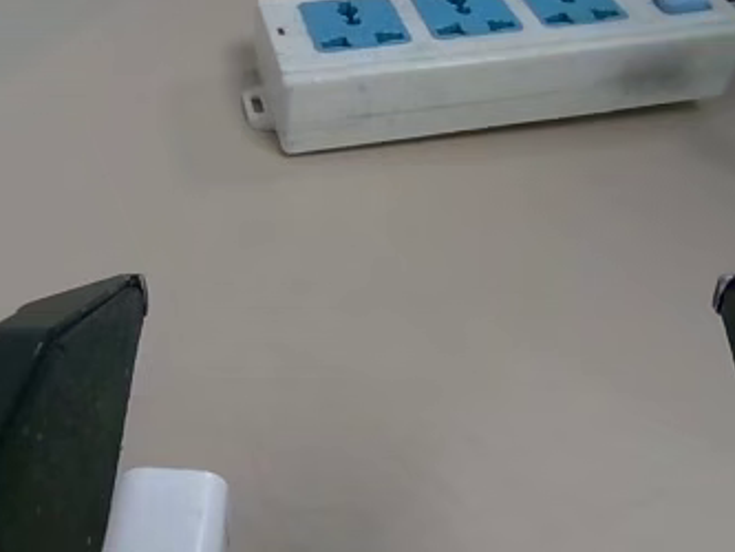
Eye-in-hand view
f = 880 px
Compute the norm of the vector from the point at (x=290, y=257) to the point at (x=352, y=502). Report lengths in cm. 8 cm
I'd like the distance from the camera to the point at (x=296, y=330). Report lengths in cm. 24 cm
am i right that the point at (x=290, y=257) is further from camera than the point at (x=352, y=502)
(yes/no) yes
Say how far the point at (x=265, y=294) is from the point at (x=716, y=51). Report lengths in cm. 19 cm
